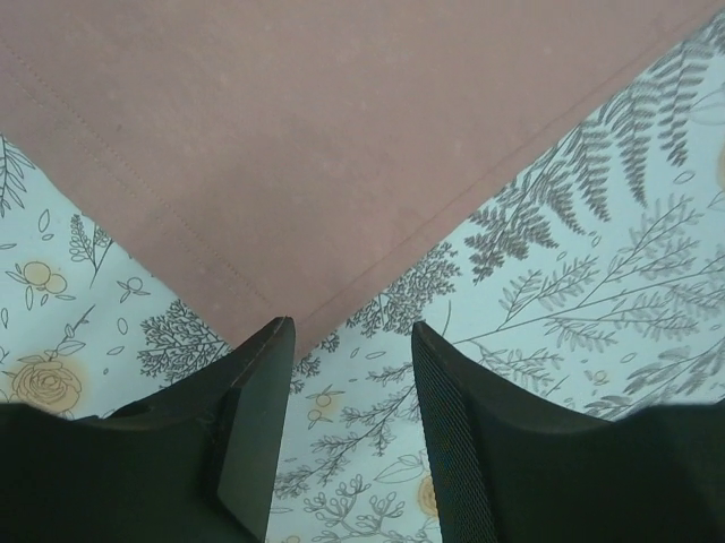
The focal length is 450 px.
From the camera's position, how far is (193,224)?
0.174m

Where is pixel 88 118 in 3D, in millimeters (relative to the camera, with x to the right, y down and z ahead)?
(-95, -56, 157)

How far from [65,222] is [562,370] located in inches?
9.07

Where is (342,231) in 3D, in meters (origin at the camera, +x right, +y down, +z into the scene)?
(-0.004, -0.018, 0.182)

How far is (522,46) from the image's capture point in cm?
16.7

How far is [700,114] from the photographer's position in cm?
18.5

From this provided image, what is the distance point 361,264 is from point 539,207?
0.080m

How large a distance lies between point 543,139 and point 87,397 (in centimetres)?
22.3

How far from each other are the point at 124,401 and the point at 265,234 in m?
0.100

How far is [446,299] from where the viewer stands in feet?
0.651

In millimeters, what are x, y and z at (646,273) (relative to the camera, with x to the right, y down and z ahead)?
(138, -1, 207)

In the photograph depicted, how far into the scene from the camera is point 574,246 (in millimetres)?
198

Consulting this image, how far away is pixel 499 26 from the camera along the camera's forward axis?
16.4cm

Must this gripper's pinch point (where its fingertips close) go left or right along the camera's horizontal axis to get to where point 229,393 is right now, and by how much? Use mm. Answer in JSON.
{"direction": "left", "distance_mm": 22}

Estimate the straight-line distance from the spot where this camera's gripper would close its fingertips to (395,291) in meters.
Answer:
0.050

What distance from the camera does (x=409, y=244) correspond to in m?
0.187

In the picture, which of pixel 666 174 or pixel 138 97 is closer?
pixel 138 97

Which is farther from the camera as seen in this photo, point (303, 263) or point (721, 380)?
point (721, 380)

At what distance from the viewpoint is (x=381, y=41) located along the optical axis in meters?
0.161

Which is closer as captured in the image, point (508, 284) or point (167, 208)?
point (167, 208)

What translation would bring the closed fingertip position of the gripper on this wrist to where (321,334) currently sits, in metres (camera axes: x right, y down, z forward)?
(-0.013, 0.008, 0.047)

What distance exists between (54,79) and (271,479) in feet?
0.494

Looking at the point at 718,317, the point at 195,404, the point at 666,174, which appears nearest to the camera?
the point at 195,404

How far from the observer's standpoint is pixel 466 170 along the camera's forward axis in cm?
18.0

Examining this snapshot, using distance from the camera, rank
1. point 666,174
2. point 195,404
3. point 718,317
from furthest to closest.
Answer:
1. point 718,317
2. point 666,174
3. point 195,404

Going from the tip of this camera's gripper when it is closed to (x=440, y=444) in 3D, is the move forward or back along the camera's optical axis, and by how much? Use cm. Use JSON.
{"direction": "back", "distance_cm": 5.1}

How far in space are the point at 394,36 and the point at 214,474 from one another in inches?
6.07
